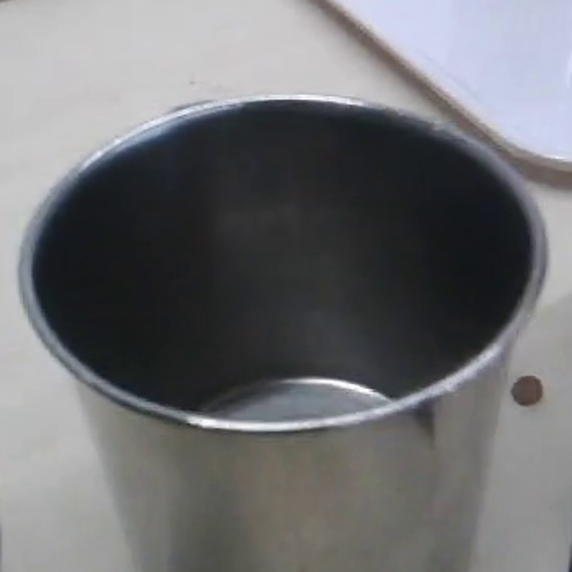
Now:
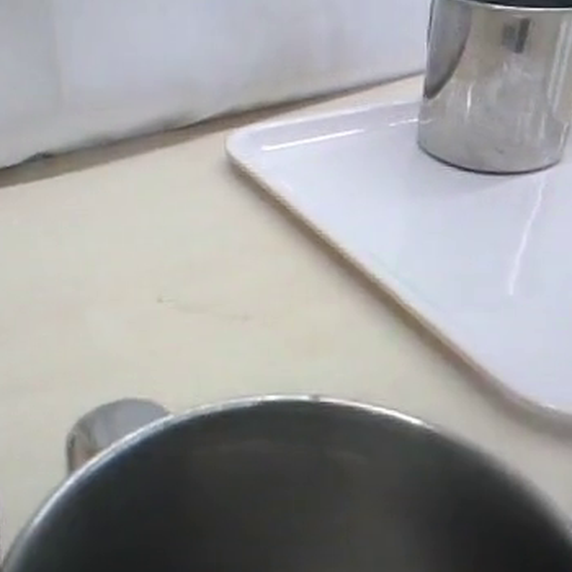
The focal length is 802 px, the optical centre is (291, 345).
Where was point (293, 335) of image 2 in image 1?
hidden
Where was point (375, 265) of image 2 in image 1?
[401, 43]
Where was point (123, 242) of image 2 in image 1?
[163, 36]
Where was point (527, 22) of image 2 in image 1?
out of view
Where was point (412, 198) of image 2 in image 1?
out of view
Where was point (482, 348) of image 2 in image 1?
[497, 114]
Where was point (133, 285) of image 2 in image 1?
[169, 72]
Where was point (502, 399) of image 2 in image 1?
[509, 159]
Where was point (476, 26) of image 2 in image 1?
out of view
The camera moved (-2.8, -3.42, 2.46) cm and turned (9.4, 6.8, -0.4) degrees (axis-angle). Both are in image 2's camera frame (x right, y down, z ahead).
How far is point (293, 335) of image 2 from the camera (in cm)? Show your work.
Match in image 1: hidden, so can't triangulate
Estimated depth ≈ 29.1 cm
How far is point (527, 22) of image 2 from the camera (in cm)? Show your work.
Match in image 1: out of view, so can't triangulate
Estimated depth ≈ 36.1 cm
